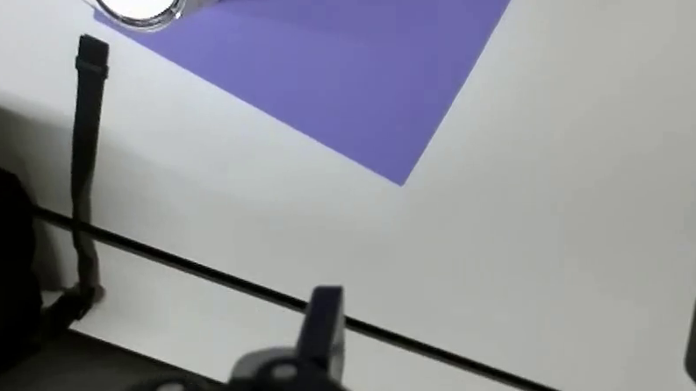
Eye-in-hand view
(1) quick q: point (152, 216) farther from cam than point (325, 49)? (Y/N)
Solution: Y.
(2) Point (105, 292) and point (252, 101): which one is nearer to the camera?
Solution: Point (252, 101).
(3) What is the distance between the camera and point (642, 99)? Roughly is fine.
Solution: 546 millimeters.
